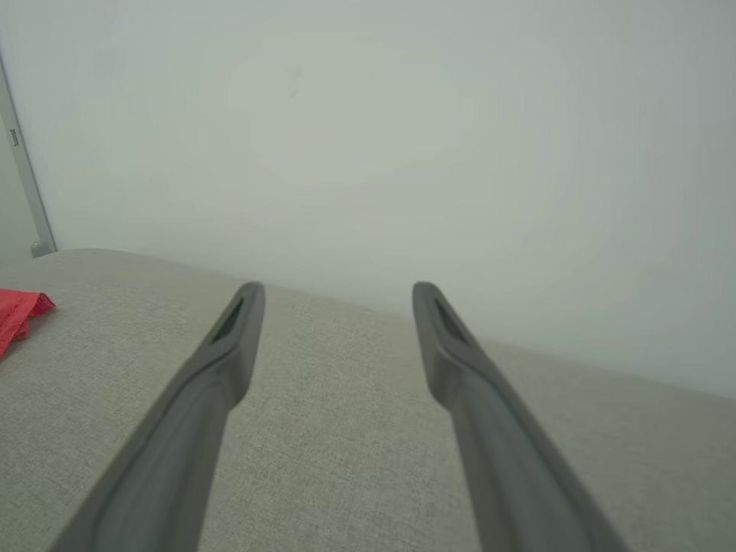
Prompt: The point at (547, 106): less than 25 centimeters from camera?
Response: No

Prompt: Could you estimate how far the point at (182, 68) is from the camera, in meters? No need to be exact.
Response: The depth is 0.59 meters.

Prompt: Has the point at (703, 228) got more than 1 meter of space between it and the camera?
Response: No

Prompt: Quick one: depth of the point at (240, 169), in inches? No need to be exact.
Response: The depth is 25 inches.

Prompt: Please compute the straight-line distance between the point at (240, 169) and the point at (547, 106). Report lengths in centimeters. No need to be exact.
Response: Around 47 centimeters, point to point.

